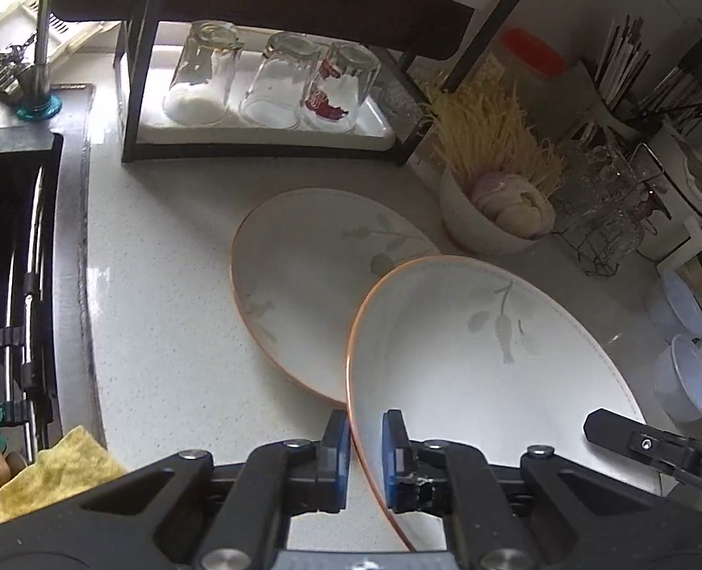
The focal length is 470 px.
Question: How far away from the viewer does the spot at pixel 332,493 sit in centimeters?
Answer: Around 9.3 cm

Question: If I'm looking through this camera, how far away is the spot at pixel 360,137 in centimeters?
Answer: Around 46.3 cm

Question: Distance of the spot at pixel 528,308 from the lens in centimeters?
Answer: Around 23.7 cm

Question: Where along the depth axis is the spot at pixel 378,387, counting from the camera in centimeters?
Answer: Around 17.3 cm

Question: How far back from the lens is the spot at pixel 553,244 in centimeters?
Answer: Around 56.6 cm

Question: Camera distance of the spot at pixel 4,35 in centimeters?
Answer: Around 30.5 cm

